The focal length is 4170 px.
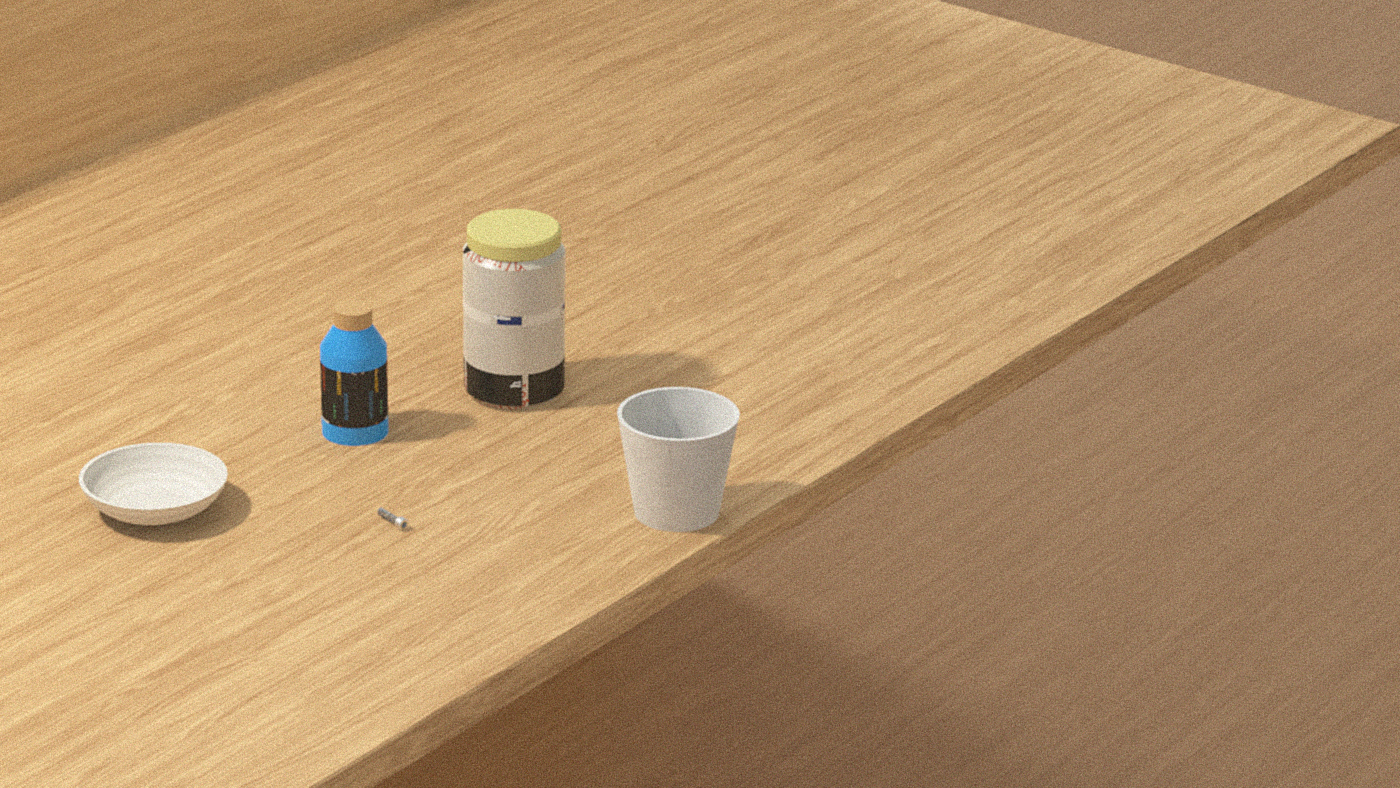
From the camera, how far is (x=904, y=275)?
11.524ft

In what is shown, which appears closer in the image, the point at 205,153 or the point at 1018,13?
the point at 205,153

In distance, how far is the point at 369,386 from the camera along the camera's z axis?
3186 mm

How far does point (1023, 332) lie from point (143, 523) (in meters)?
0.775

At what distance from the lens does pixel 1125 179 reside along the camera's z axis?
12.172 feet

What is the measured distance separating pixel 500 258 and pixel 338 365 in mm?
151

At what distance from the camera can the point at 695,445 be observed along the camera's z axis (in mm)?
3042

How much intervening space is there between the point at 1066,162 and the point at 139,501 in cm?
102.4

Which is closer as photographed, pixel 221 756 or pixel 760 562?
pixel 221 756

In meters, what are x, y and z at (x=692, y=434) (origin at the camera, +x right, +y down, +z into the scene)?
(-0.006, 0.030, 3.124)

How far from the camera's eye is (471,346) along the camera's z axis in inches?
128.13

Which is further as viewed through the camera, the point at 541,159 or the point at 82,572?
the point at 541,159

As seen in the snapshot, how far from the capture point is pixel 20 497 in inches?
122.72

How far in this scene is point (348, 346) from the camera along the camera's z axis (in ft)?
10.412

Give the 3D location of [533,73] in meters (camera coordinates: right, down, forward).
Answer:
(-0.157, -0.301, 3.917)

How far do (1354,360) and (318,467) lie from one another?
7.298ft

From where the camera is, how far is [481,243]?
3.211 metres
